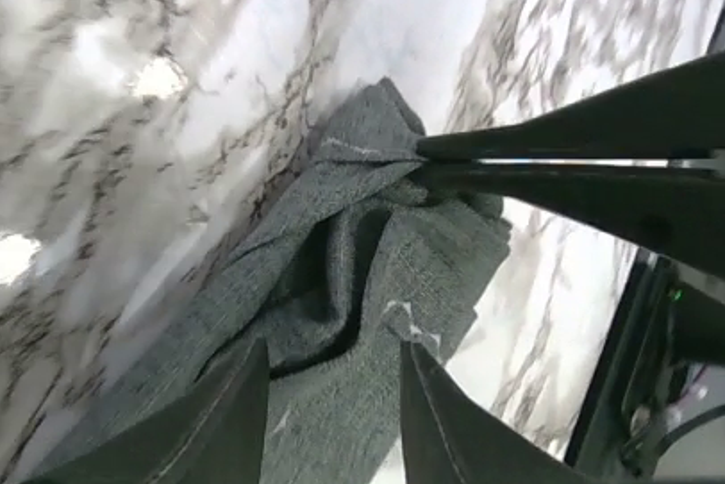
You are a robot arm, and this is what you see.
<question>Would a 30 mm advance of the TCP along its approach vector fall short of the stitched grey cloth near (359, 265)? Answer yes or no.</question>
<answer>Yes.</answer>
<question>From the jaws, how far left or right is the stitched grey cloth? No need to be exact. Tell me briefly.</question>
<answer>Should be 6 mm right.</answer>
